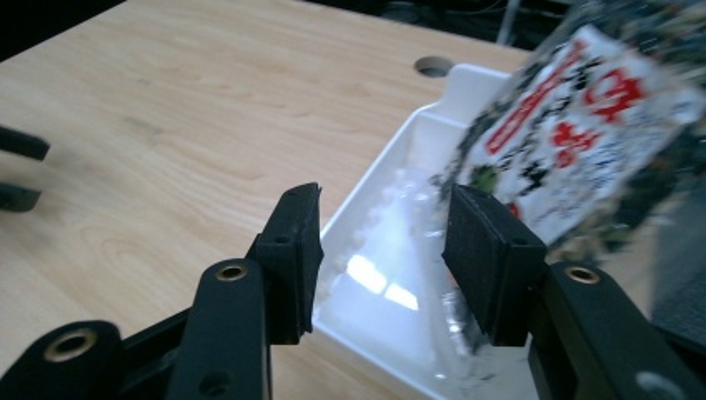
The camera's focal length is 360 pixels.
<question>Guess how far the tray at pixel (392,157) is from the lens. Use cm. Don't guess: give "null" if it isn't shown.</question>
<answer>29.7cm, roughly.</answer>
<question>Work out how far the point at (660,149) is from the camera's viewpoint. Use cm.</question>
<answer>Around 13.4cm.</answer>
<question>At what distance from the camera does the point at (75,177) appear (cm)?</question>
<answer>Roughly 35.9cm from the viewpoint.</answer>
